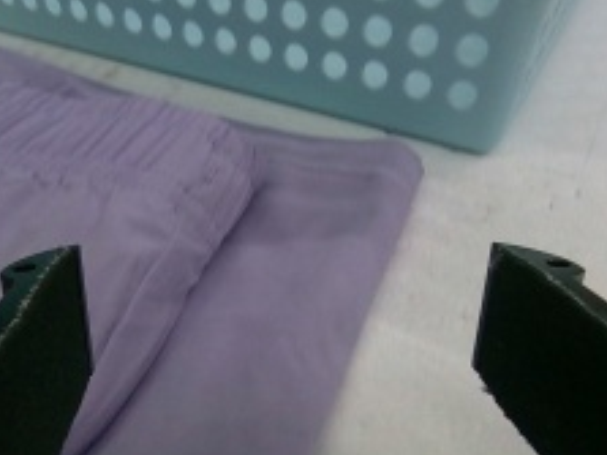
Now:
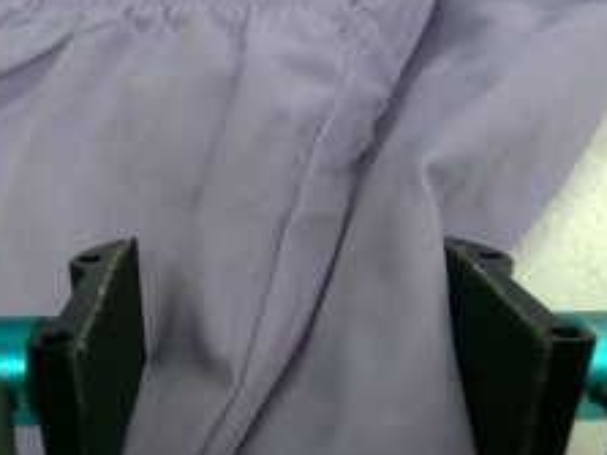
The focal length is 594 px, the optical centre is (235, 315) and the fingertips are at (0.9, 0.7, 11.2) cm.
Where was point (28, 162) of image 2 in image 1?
out of view
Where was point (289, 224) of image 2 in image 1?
[117, 329]
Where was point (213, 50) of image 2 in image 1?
[86, 209]
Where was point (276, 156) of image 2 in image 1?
[114, 282]
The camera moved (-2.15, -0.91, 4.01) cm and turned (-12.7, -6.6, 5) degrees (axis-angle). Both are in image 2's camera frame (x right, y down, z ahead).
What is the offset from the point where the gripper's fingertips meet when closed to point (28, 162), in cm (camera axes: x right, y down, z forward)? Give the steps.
In image 1: out of view, so can't triangulate
Depth by eye ~ 12.5 cm
Right of the camera = (x - centre x) * depth / focal length = (28 - 235) * 12.5 / 594 = -4.4 cm
Down from the camera = (y - centre y) * depth / focal length = (162 - 315) * 12.5 / 594 = -3.2 cm
Offset = (right, down, depth) - fingertips = (-4.4, -3.2, 12.5) - (0.9, 0.7, 11.2) = (-5.3, -3.9, 1.3) cm
Is that point where the fingertips would close? no
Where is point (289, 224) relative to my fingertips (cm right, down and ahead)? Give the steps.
In image 1: (117, 329)
Lens distortion: small
With the camera's turn undone = (117, 329) rotated by (12.7, 6.6, -5) degrees = (181, 204)
Disparity in x = 181 - 289 = -108 px
Pixels from centre = 181 - 235 = -54 px
Depth = (focal length * move right - pixels from centre * move ahead) / disparity = (594 * (-2.15) - (-54) * 4.01) / (-108) = (-1277.1 - (-216.54)) / (-108) = -1060.56 / (-108) = 9.8 cm
Right of the camera = (x - centre x) * depth / focal length = (289 - 235) * 9.8 / 594 = 0.9 cm
Down from the camera = (y - centre y) * depth / focal length = (224 - 315) * 9.8 / 594 = -1.5 cm
Offset = (right, down, depth) - fingertips = (0.9, -1.5, 9.8) - (0.9, 0.7, 11.2) = (0.0, -2.2, -1.4) cm
Is that point where the fingertips would close? no
